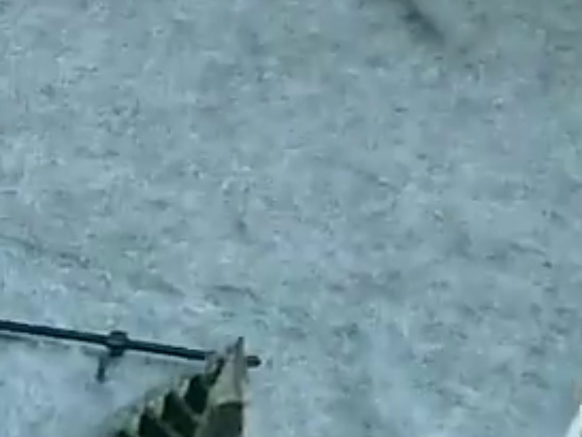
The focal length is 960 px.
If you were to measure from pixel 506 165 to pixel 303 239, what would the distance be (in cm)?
5.8

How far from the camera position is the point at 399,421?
0.219 meters

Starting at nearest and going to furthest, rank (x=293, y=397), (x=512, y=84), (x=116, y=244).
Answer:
(x=293, y=397) < (x=116, y=244) < (x=512, y=84)

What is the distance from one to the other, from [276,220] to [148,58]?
2.58 inches

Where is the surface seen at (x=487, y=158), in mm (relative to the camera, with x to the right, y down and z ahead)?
(52, -16, 257)

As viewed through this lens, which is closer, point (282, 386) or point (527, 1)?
point (282, 386)

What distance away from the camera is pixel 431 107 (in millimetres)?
266

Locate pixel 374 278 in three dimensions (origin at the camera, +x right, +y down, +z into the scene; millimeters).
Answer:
(21, 15, 239)

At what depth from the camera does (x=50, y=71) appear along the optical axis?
27.3 cm

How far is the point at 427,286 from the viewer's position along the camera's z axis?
237 millimetres

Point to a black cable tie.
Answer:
(20, 327)

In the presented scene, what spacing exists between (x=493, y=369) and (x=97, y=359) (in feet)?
0.307

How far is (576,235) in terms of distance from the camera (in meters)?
0.245

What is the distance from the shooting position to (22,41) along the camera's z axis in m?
0.279

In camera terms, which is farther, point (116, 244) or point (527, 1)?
point (527, 1)

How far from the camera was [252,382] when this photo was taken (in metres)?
0.224

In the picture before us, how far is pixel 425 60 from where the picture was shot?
27.5 cm
